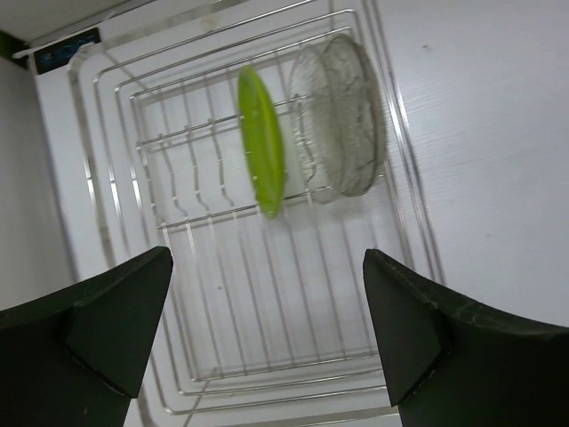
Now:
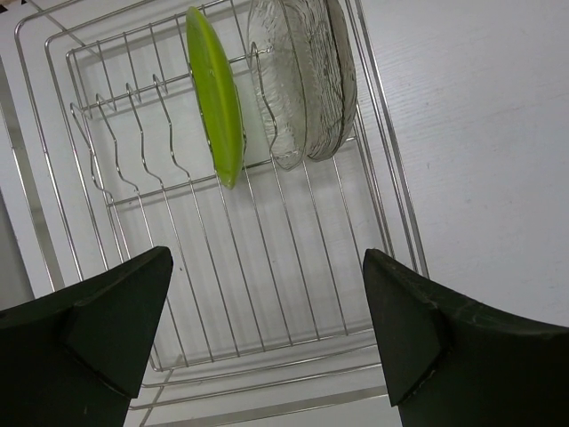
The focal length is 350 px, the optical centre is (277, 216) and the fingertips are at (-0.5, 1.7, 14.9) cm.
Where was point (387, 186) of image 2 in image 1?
[411, 219]
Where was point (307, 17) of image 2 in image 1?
[344, 71]
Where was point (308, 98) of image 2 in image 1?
[343, 141]
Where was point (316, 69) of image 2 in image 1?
[351, 117]
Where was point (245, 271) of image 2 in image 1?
[279, 292]
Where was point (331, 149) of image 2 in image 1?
[362, 187]
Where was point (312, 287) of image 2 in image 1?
[340, 309]
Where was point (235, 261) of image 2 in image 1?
[269, 283]
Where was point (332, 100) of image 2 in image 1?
[365, 143]
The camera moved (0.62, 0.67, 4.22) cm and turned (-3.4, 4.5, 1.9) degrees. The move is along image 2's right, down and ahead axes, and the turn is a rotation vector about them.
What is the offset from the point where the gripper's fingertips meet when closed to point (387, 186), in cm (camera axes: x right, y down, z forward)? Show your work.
In image 1: (411, 219)
Lens distortion: small
Without the rotation = (411, 219) rotated by (3.4, -4.5, -1.9) degrees = (380, 195)
Disparity in y = 195 - 186 = 9 px, too small to triangulate
Estimated depth ≈ 36.7 cm
Right of the camera = (x - centre x) × depth / focal length = (387 - 277) × 36.7 / 350 = 11.5 cm
Down from the camera = (y - centre y) × depth / focal length = (186 - 216) × 36.7 / 350 = -3.1 cm
Offset = (right, down, depth) - fingertips = (11.5, -3.1, 36.7) - (-0.5, 1.7, 14.9) = (12.0, -4.8, 21.8) cm
Would the fingertips close on that exact spot? no
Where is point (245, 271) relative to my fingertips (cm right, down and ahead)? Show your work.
In image 1: (279, 292)
Lens distortion: small
Without the rotation = (279, 292) rotated by (3.4, -4.5, -1.9) degrees = (254, 271)
Disparity in x = 254 - 245 = 9 px, too small to triangulate
Estimated depth ≈ 39.2 cm
Right of the camera = (x - centre x) × depth / focal length = (245 - 277) × 39.2 / 350 = -3.6 cm
Down from the camera = (y - centre y) × depth / focal length = (271 - 216) × 39.2 / 350 = 6.2 cm
Offset = (right, down, depth) - fingertips = (-3.6, 6.2, 39.2) - (-0.5, 1.7, 14.9) = (-3.1, 4.5, 24.3) cm
Would the fingertips close on that exact spot? no
